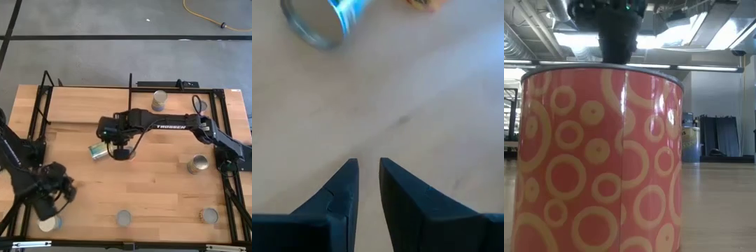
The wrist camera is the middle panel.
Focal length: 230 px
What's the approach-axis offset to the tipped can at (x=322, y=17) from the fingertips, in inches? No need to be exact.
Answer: 5
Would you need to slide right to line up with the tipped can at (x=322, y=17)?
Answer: Nope
